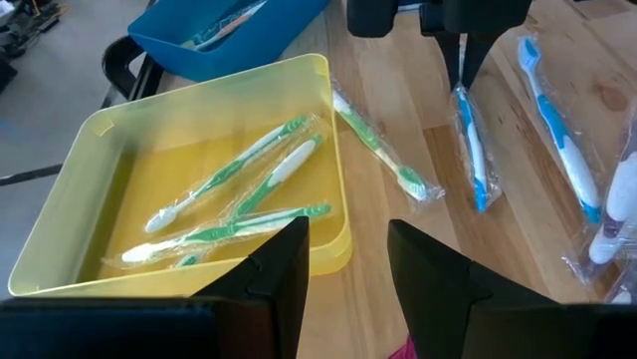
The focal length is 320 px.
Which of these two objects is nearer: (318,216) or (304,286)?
(304,286)

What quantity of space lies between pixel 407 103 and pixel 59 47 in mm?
3516

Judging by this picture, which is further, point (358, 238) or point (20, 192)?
point (20, 192)

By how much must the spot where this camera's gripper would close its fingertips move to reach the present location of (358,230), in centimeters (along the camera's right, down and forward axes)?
(2.1, 2.0, 14.8)

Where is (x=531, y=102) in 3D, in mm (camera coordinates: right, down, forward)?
(186, -70, 280)

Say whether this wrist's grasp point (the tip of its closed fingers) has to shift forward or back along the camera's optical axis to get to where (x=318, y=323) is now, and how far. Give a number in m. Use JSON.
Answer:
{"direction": "forward", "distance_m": 0.117}

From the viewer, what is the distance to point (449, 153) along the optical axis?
0.901 ft

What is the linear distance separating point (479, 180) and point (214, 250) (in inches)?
8.77

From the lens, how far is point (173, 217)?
1.007ft

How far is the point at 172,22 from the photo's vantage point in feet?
1.50

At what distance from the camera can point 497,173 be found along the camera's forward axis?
253 millimetres

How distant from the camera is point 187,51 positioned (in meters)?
0.35

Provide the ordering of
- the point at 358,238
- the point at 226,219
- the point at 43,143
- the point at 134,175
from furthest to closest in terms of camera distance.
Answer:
the point at 43,143, the point at 134,175, the point at 226,219, the point at 358,238

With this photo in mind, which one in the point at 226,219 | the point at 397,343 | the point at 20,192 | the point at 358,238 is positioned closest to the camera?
the point at 397,343

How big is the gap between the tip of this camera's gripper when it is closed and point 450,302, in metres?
0.05

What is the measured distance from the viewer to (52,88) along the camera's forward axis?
235.7 centimetres

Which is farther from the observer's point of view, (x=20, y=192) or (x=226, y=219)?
(x=20, y=192)

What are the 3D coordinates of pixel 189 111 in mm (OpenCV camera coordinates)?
(-134, -73, 330)

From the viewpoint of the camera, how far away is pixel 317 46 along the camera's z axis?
1.337 ft

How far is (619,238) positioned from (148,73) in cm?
51.8

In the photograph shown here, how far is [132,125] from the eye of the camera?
341 millimetres

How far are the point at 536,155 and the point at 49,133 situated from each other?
2.64 m

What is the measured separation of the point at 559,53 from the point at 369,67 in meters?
0.18

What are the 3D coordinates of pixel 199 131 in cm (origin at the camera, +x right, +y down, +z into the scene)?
(-13.2, -5.6, 35.1)

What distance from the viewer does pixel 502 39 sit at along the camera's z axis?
1.089 ft

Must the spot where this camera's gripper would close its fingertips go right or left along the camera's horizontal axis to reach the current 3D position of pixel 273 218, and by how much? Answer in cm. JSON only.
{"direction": "left", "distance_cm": 5.0}

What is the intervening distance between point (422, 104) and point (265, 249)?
0.27m
